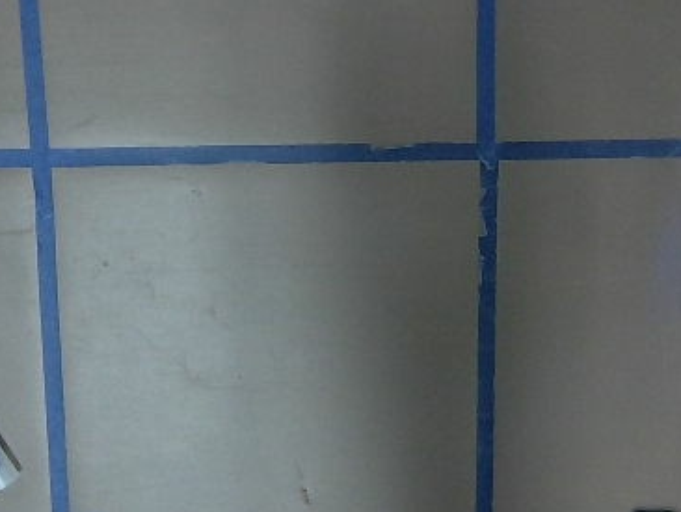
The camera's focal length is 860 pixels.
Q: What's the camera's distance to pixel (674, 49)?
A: About 18.4 in from the camera.
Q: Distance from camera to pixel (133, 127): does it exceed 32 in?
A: no
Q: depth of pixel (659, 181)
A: Approximately 18.9 in.
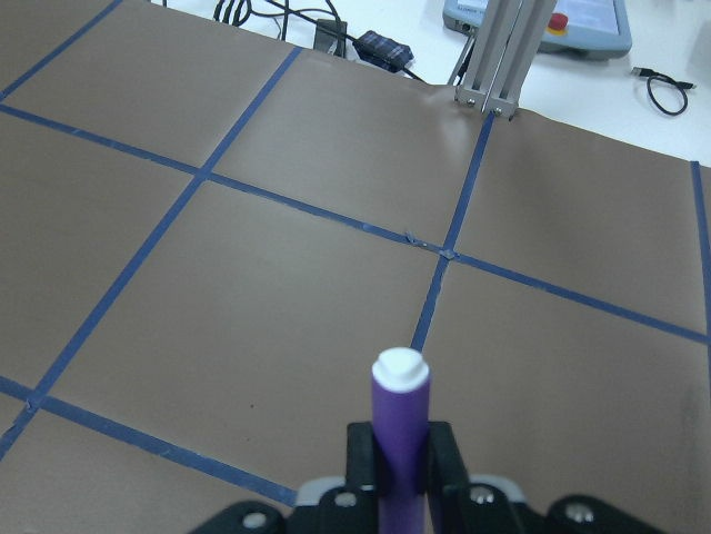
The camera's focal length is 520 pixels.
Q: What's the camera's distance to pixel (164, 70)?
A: About 22.8 in from the camera.
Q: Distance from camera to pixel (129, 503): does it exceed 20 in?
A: no
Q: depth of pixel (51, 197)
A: Approximately 18.2 in.
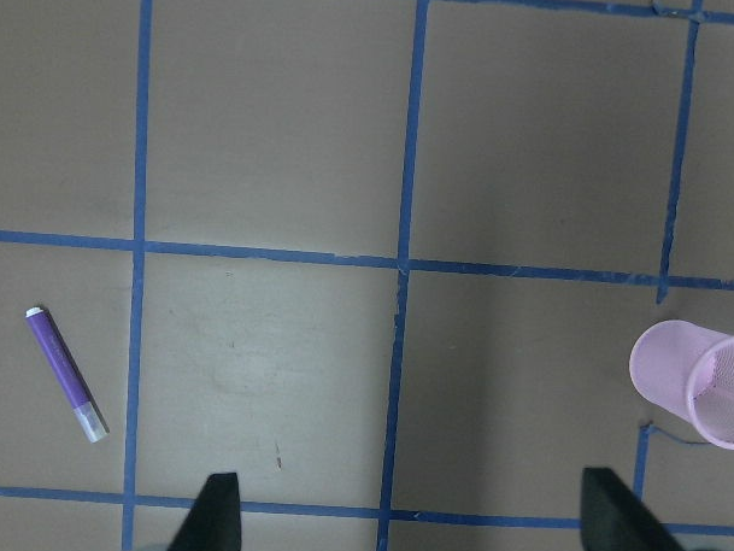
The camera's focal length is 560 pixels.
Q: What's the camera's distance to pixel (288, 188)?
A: About 19.8 in from the camera.
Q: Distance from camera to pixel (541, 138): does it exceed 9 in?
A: yes
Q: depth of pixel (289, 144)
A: Approximately 19.7 in.
